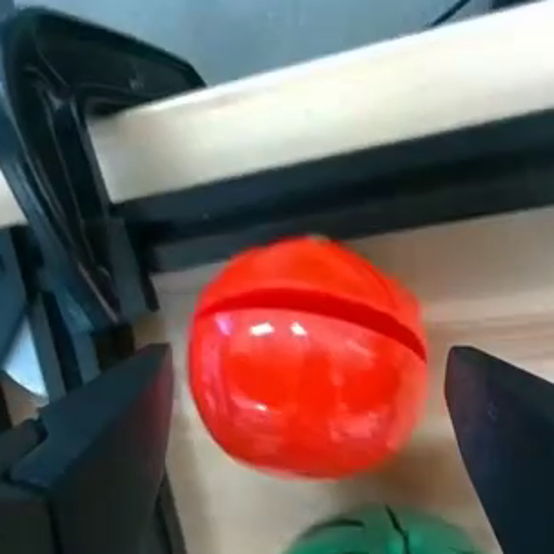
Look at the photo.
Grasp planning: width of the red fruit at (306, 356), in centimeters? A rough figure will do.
5 centimeters.
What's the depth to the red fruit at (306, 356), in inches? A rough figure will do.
5 inches.
